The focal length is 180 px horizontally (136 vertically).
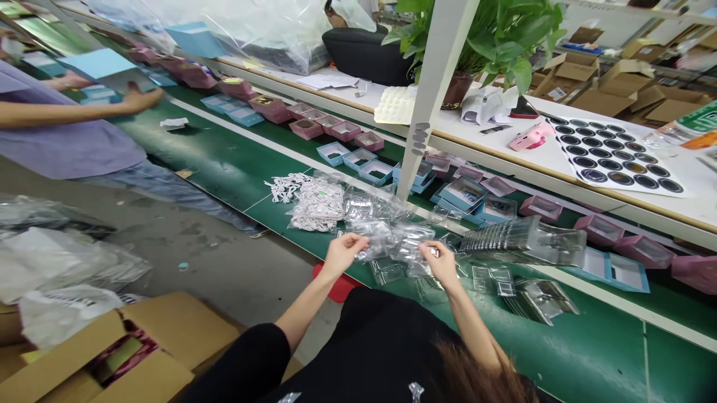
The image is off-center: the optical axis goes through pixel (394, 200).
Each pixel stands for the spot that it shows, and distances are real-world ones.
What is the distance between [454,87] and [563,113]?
33.5 cm

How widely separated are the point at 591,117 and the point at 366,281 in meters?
0.94

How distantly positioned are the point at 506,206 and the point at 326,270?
745 mm

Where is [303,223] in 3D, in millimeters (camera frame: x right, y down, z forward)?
(-358, 120, 695)

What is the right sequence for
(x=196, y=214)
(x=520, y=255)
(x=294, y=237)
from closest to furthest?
(x=520, y=255), (x=294, y=237), (x=196, y=214)

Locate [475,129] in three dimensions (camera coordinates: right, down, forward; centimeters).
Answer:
(19.2, -22.5, 41.5)

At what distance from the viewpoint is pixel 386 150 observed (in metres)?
1.02

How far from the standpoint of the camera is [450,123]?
0.42 metres

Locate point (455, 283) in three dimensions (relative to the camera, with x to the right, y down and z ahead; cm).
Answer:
(12.1, 21.6, 34.7)

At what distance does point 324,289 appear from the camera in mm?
322

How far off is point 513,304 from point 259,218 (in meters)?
1.05

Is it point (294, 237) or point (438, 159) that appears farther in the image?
point (438, 159)

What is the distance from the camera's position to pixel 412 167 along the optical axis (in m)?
0.51

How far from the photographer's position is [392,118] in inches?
16.70

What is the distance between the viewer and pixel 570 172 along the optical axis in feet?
1.17

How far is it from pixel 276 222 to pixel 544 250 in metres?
0.92

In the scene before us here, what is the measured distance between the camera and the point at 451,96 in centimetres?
43.4

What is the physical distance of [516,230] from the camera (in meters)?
0.43

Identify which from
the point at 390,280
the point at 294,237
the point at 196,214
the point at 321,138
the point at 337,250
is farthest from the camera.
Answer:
the point at 196,214

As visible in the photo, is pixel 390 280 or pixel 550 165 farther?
pixel 390 280

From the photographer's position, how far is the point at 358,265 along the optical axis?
2.179 ft

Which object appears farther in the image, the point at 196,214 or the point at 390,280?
the point at 196,214

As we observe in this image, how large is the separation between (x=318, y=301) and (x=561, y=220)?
0.99 meters
